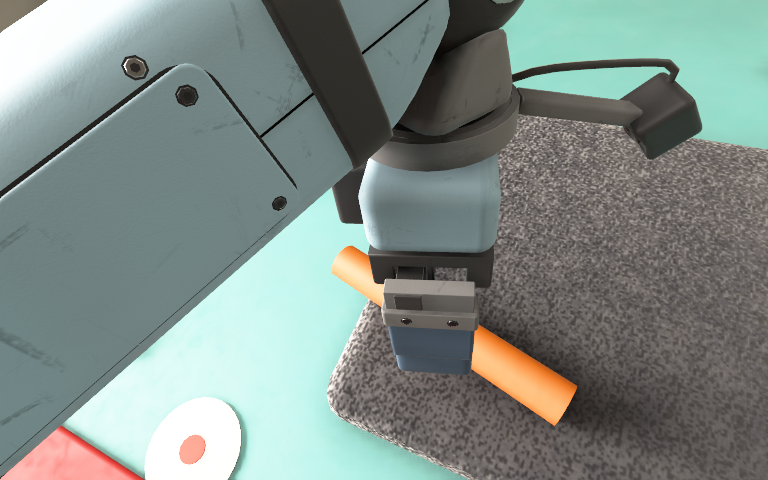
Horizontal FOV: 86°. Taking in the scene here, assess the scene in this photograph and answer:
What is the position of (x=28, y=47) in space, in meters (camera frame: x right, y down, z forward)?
(-0.072, -0.039, 0.083)

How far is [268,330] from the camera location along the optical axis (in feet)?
1.719

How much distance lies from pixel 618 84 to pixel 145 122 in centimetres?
76.3

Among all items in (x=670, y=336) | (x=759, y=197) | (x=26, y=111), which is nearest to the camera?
(x=26, y=111)

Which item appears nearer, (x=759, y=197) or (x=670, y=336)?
(x=670, y=336)

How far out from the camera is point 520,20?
806 millimetres

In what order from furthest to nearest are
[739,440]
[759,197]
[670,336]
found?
[759,197], [670,336], [739,440]

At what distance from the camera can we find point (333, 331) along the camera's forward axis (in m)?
0.510

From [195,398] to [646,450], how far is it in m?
0.466

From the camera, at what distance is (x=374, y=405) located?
399 millimetres

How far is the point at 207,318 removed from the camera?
54.7 centimetres

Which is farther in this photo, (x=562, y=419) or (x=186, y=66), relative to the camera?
(x=562, y=419)

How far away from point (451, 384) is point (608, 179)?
31.3cm

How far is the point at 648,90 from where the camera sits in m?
0.177

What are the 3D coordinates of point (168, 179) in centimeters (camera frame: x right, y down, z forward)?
(-4.6, -1.3, 8.8)

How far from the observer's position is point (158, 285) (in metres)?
0.099

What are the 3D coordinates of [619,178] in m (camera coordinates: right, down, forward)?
(0.284, -0.074, 0.497)

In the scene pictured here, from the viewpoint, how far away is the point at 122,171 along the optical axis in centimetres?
8.2

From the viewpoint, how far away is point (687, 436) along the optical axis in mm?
346

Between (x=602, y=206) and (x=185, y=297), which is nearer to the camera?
(x=185, y=297)

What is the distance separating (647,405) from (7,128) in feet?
1.466

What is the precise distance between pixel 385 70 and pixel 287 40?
0.030 m

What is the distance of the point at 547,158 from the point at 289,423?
447 millimetres
